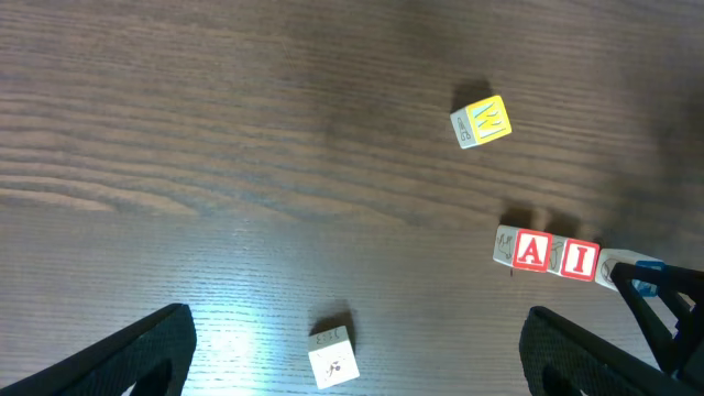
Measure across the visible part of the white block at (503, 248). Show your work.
Real span ≈ 3.0 cm
Edge pixels: (501, 263), (508, 226)
Span in pixels = √((508 − 501)² + (263 − 226)²) = 38 px
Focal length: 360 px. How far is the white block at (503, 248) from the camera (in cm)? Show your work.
Depth = focal length × real span ÷ span in pixels = 360 × 3.0 ÷ 38 = 28.4 cm
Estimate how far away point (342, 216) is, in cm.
28.2
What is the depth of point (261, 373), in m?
0.277
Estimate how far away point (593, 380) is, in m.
0.068
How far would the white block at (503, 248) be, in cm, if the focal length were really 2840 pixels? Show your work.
Depth = focal length × real span ÷ span in pixels = 2840 × 3.0 ÷ 38 = 224.2 cm
